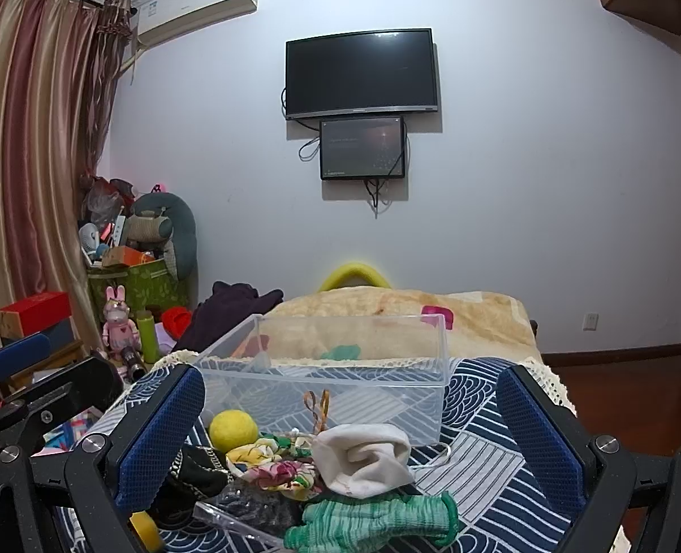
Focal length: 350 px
Query: which is deeper point 360,348 or point 528,386
Tell me briefly.
Result: Point 360,348 is farther.
Query: So how far away from us is point 98,290 in this picture? I need it in feet. Tell me briefly.
Result: It's about 4.9ft away.
Query: Please report the distance between the lens and point 177,267. I need it in feet. Tell me briefly.
Result: 5.5ft, roughly.
Query: Could you check which is nearer to the camera, point 526,7 or point 234,531? Tell me briefly.
Result: I'd say point 234,531.
